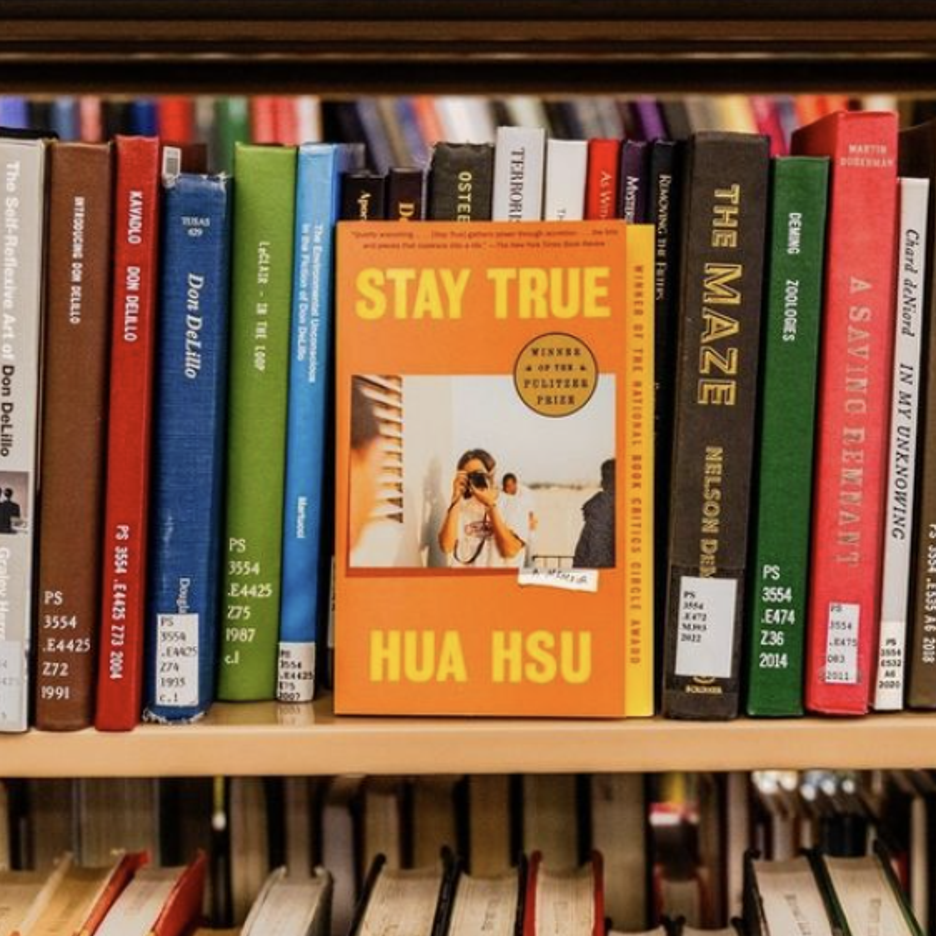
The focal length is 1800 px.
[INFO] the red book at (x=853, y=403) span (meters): 0.24
